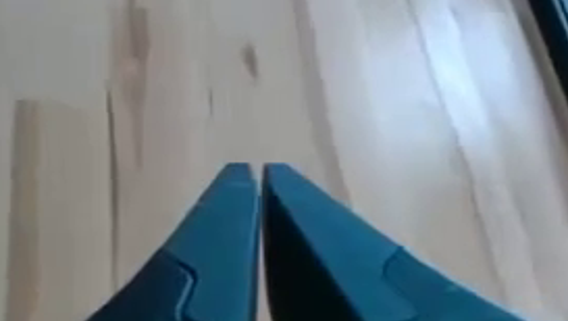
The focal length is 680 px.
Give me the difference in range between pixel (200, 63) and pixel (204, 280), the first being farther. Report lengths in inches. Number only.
11.2
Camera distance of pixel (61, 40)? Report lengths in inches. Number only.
12.3
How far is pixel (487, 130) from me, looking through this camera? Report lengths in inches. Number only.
18.4
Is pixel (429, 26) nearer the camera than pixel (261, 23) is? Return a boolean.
false
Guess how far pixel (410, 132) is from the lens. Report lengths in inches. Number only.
16.7
